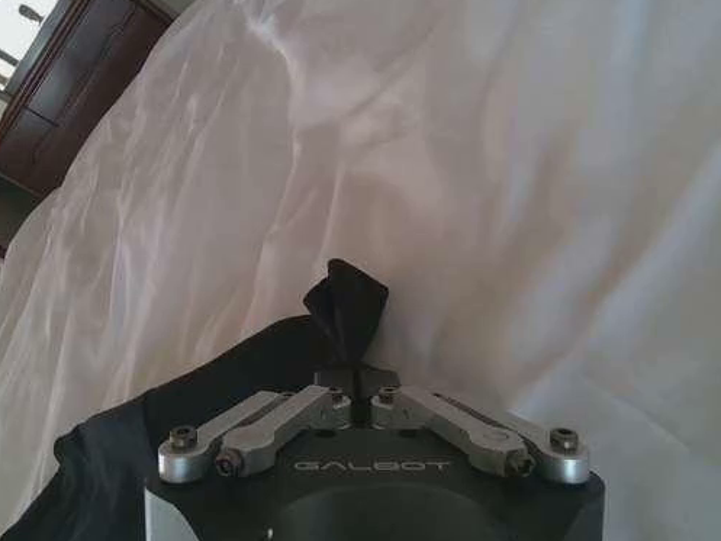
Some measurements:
Along the camera's viewing axis, pixel x=566, y=348 is six inches out.
Pixel x=63, y=501 has a depth from the camera of fifteen inches.
From the lens, pixel x=108, y=328 is about nineteen inches away.
Looking at pixel x=656, y=200 and pixel x=167, y=174, the camera sits closer to pixel x=656, y=200.
Measured from the camera, pixel x=90, y=86 is one hundred inches away.
Pixel x=108, y=328 lies at a distance from pixel x=167, y=174 of about six inches.
